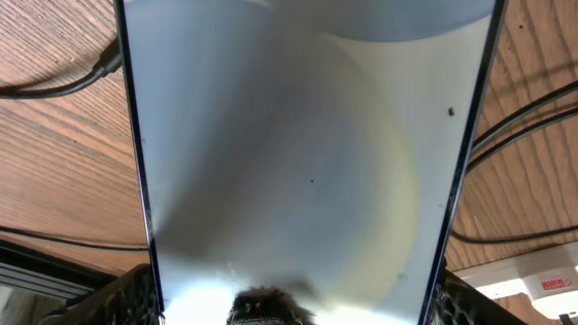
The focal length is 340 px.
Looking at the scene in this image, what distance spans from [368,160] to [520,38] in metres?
0.140

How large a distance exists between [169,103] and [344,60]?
1.49 inches

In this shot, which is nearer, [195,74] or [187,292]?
[195,74]

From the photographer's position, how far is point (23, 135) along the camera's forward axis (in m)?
0.205

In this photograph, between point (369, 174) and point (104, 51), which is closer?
point (369, 174)

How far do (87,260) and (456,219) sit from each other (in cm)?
35.8

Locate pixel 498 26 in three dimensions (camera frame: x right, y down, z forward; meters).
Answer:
(0.041, -0.027, 0.064)

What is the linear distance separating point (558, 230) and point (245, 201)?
14.19 inches

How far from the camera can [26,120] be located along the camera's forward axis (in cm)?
19.6

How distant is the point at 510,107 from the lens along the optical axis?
19.3cm

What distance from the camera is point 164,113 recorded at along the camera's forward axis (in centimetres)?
7.3

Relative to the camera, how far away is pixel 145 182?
0.079 metres

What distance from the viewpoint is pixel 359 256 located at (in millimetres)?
85

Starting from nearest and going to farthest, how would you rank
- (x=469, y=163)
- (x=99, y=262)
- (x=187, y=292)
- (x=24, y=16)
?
(x=187, y=292), (x=24, y=16), (x=469, y=163), (x=99, y=262)

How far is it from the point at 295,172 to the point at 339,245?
0.023m

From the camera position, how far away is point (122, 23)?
6.6 centimetres

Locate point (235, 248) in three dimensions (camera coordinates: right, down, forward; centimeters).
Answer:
(-1.3, 2.2, 8.5)

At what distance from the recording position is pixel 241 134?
0.074 m

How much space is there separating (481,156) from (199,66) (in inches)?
8.22

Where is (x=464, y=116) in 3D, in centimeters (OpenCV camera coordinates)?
(3.7, -1.0, 7.0)

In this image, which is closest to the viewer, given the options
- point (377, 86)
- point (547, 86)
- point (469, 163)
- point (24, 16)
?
point (377, 86)

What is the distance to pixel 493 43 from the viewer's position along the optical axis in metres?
0.065
